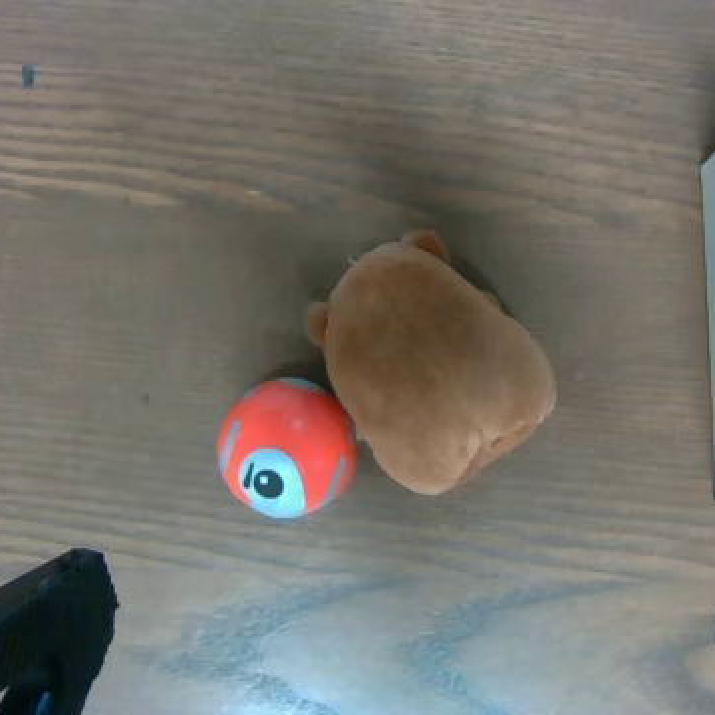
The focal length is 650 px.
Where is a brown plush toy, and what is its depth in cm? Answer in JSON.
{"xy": [439, 376], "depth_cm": 23.6}
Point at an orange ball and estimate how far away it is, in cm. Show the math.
Pixel: (286, 437)
Edges: (239, 497), (335, 401)
Size in the image = √((335 − 239)² + (497 − 401)²) = 136 px
True size ≈ 5.4 cm
Depth = focal length × true size / size in the image = 650 × 5.4 / 136 = 25.8 cm
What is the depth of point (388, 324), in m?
0.24
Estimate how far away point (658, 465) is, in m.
0.32
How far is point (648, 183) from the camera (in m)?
0.35
